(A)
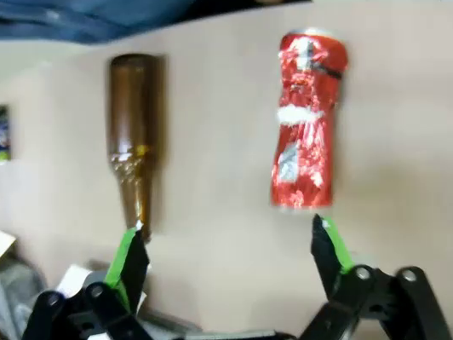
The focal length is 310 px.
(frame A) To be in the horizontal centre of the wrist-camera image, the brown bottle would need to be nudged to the right.
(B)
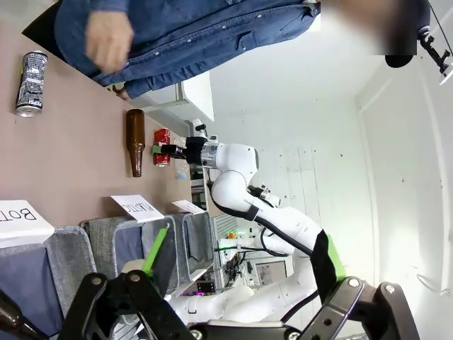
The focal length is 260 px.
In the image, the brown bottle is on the left.
